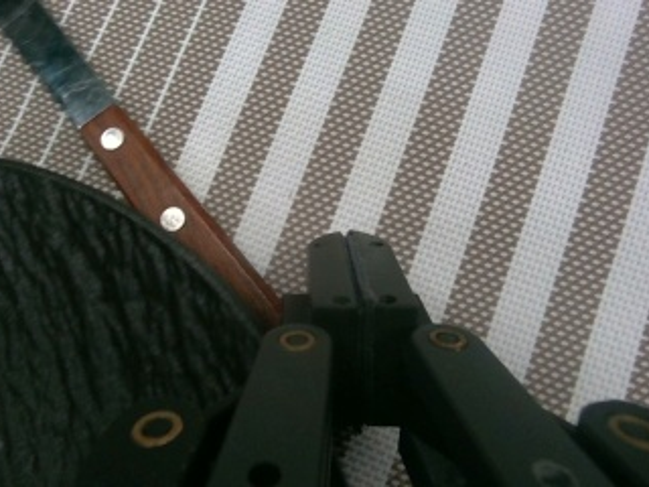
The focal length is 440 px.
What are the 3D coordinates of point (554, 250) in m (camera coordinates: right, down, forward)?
(0.057, 0.002, 0.111)

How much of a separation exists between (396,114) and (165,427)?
3.68 inches

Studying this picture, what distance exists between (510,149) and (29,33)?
0.139 meters

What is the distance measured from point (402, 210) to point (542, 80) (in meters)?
0.051

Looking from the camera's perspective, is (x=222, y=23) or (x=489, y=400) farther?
(x=222, y=23)

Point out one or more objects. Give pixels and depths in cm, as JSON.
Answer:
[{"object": "dark textured plate", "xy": [5, 335], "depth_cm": 10.0}, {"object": "knife", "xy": [149, 187], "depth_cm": 10.7}, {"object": "striped placemat", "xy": [526, 153], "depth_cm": 11.5}]

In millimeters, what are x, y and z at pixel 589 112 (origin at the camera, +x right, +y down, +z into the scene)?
(68, -34, 116)

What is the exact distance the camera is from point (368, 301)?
76 millimetres

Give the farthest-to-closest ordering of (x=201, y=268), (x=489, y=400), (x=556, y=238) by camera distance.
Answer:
(x=556, y=238) > (x=201, y=268) > (x=489, y=400)

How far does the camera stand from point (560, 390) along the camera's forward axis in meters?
0.107

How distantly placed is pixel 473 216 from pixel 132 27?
109 millimetres

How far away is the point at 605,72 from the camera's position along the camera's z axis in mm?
118

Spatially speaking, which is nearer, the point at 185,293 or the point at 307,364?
the point at 307,364

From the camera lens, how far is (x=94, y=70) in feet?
0.396

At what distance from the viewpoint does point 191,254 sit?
0.091m

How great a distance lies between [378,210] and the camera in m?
0.114

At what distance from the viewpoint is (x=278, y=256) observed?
113 millimetres

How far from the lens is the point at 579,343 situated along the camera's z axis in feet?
0.354
